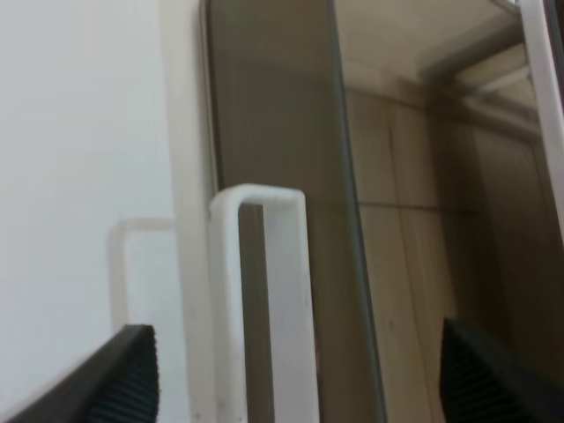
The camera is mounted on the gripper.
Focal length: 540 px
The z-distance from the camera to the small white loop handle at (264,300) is 26.6 centimetres.
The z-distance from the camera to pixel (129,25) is 26.1 centimetres.
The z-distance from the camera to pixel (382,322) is 31.2 centimetres.
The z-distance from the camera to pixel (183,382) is 24.6 centimetres.
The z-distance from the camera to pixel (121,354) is 10.0 centimetres.
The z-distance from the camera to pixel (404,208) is 34.7 centimetres.
